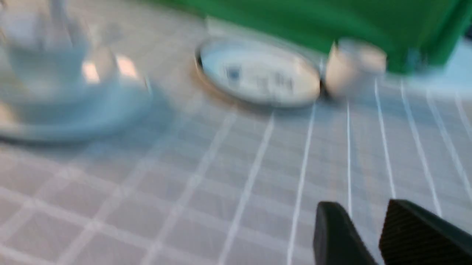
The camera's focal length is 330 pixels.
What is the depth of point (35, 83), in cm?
29.1
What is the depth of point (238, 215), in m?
0.274
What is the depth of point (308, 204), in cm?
30.2
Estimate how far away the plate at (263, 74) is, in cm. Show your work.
Physical size ≈ 17.2 cm
Opposite edges: (196, 63), (319, 82)
Size in the image = √((319 - 196)² + (82 - 63)²) = 124 px
Distance from the camera = focal length × physical size / size in the image = 330 × 17.2 / 124 = 45.8 cm
